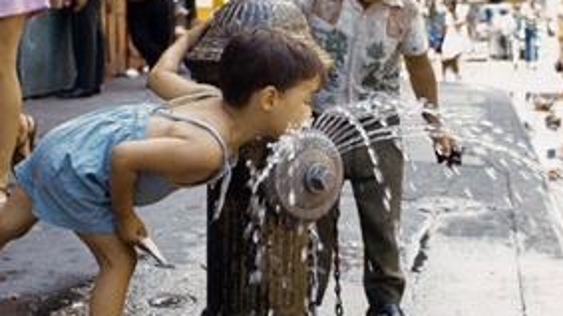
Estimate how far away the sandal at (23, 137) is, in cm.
528.9
